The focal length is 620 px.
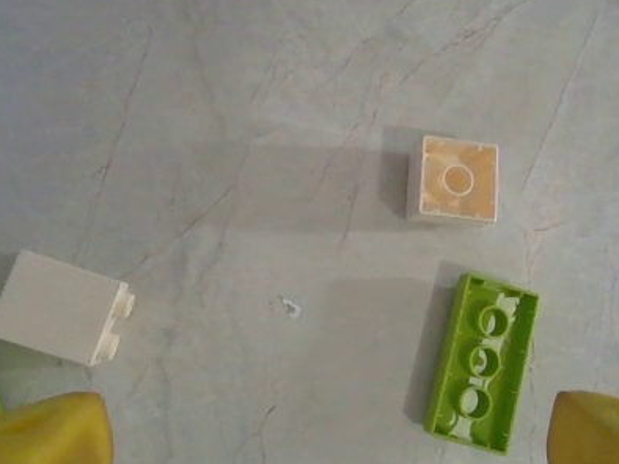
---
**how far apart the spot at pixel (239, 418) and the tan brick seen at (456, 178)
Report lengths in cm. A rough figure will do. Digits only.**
12

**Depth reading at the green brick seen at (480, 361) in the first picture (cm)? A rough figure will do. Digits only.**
25

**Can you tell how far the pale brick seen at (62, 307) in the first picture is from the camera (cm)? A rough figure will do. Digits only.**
22

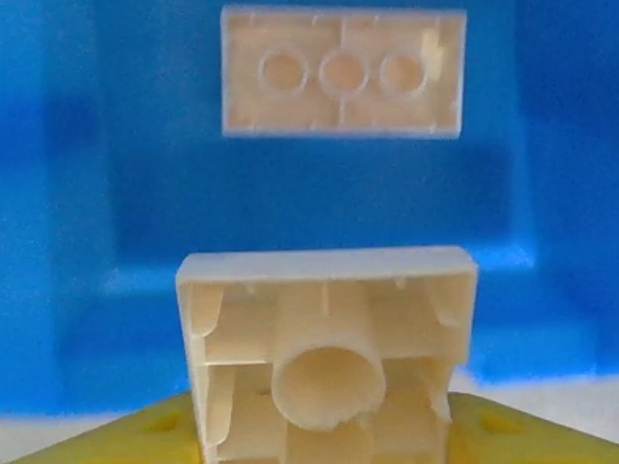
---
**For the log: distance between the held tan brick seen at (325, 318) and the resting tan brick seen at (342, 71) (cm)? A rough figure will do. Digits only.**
10

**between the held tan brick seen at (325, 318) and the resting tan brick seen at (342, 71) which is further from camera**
resting tan brick

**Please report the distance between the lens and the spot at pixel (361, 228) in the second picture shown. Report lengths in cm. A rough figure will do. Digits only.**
19

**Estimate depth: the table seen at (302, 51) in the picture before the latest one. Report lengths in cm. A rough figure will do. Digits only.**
26

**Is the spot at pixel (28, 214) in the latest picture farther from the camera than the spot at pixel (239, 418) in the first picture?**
no

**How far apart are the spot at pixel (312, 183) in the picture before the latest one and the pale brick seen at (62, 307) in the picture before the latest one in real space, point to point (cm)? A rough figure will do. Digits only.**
11

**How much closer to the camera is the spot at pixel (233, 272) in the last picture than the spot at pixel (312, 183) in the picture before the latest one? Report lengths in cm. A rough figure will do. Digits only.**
18

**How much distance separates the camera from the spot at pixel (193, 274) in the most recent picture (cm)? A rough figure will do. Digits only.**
7

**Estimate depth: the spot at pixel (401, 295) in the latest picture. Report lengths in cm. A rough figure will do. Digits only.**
7

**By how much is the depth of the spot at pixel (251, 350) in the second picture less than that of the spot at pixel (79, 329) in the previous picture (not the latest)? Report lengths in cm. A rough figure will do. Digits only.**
15

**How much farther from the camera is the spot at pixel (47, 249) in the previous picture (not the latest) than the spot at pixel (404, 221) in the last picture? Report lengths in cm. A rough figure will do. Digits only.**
5

